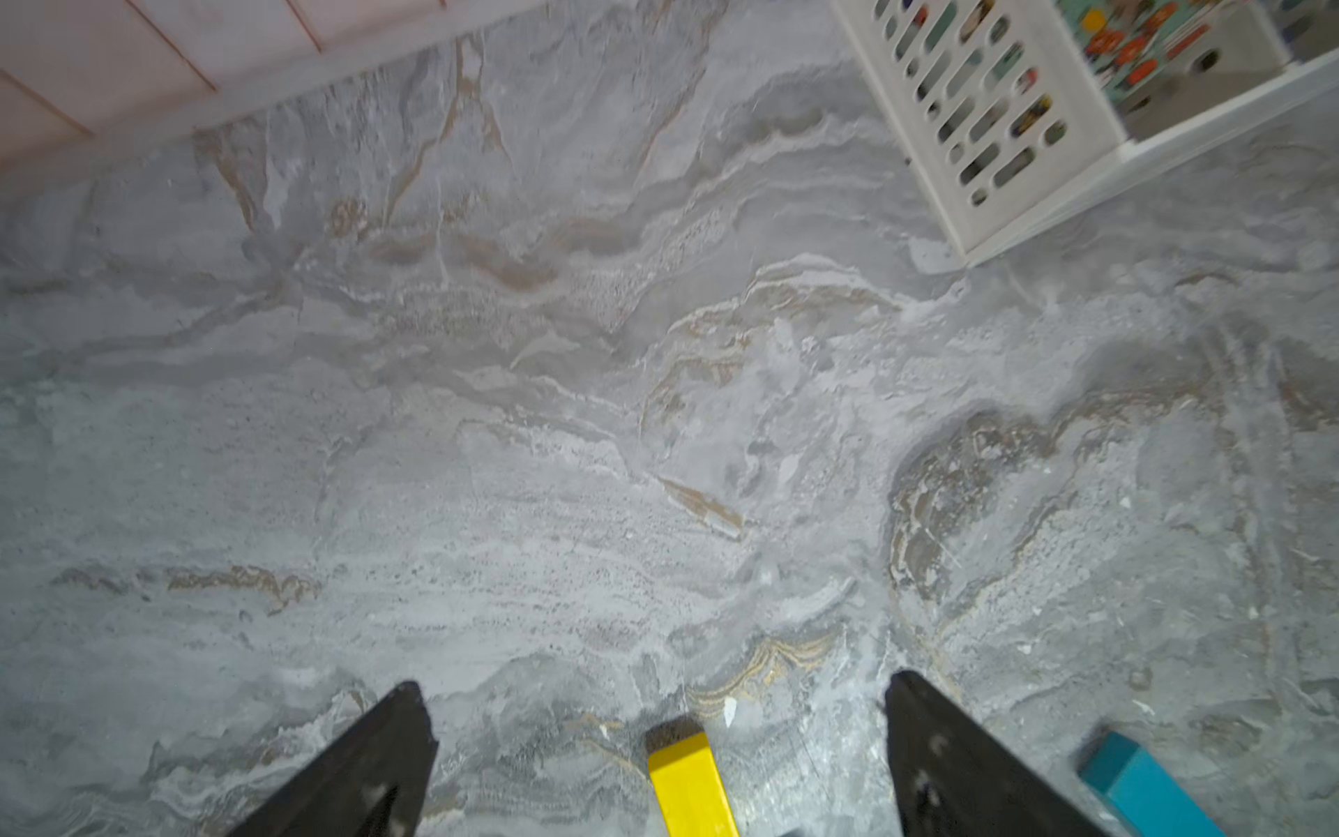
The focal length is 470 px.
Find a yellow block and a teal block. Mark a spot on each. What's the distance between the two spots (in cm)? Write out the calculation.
Yellow block: at (685, 777), depth ≈ 21.2 cm
Teal block: at (1132, 782), depth ≈ 22.4 cm
Offset in the image plane ≈ 21.6 cm
Depth offset = 22.4 − 21.2 = 1.2 cm
Straight-line distance = √(offset in the image plane² + depth offset²) = √(21.6² + 1.2²) = 21.6 cm
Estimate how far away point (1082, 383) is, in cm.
25.7
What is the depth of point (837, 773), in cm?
23.1
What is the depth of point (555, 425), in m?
0.24
